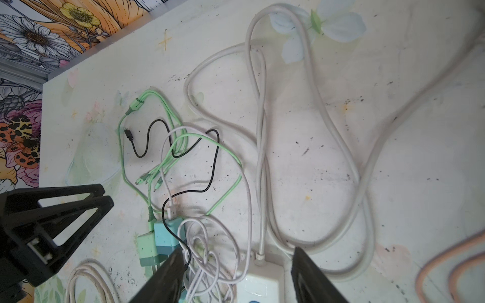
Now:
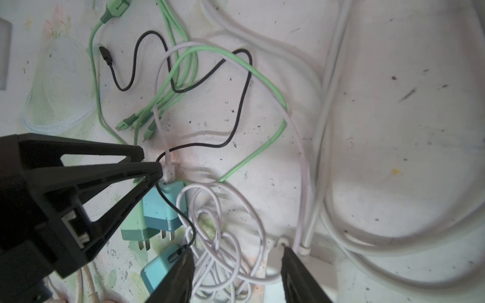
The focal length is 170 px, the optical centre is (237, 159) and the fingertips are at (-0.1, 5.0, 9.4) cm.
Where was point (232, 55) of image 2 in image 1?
[205, 134]
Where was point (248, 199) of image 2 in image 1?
[225, 226]
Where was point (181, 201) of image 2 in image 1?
[180, 232]
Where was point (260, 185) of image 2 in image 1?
[232, 215]
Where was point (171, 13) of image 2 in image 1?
[169, 108]
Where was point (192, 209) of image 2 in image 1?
[188, 237]
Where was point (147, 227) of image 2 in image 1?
[158, 253]
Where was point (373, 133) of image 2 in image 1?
[291, 175]
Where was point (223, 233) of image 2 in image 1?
[209, 251]
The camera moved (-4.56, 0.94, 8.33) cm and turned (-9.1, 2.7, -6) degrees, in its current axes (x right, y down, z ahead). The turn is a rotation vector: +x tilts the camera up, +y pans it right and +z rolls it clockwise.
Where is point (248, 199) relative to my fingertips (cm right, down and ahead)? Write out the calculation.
Same point in image 1: (225, 226)
Lens distortion: small
Without the rotation = (225, 226) rotated by (9.1, -2.7, 6) degrees = (212, 195)
Parallax in x = 212 - 248 = -36 px
Pixels from centre = 212 - 237 = -25 px
Depth = (focal length * move right - pixels from centre * move ahead) / parallax = (170 * (-4.56) - (-25) * 8.33) / (-36) = (-775.2 - (-208.25)) / (-36) = -566.95 / (-36) = 15.7 cm
Right of the camera ~ 1.0 cm
Down from the camera ~ 3.4 cm
From the fingertips = (right, down, depth) - fingertips = (1.0, 3.4, 15.7) - (-0.1, 5.0, 9.4) = (1.1, -1.6, 6.3) cm
Between the fingers? no
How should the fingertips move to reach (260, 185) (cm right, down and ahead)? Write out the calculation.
Same point in image 1: (232, 215)
Lens distortion: small
Without the rotation = (232, 215) rotated by (9.1, -2.7, 6) degrees = (220, 185)
Parallax in x = 220 - 260 = -40 px
Pixels from centre = 220 - 237 = -17 px
Depth = (focal length * move right - pixels from centre * move ahead) / parallax = (170 * (-4.56) - (-17) * 8.33) / (-40) = (-775.2 - (-141.61)) / (-40) = -633.59 / (-40) = 15.8 cm
Right of the camera ~ 2.1 cm
Down from the camera ~ 2.2 cm
From the fingertips = (right, down, depth) - fingertips = (2.1, 2.2, 15.8) - (-0.1, 5.0, 9.4) = (2.2, -2.8, 6.4) cm
Between the fingers? no
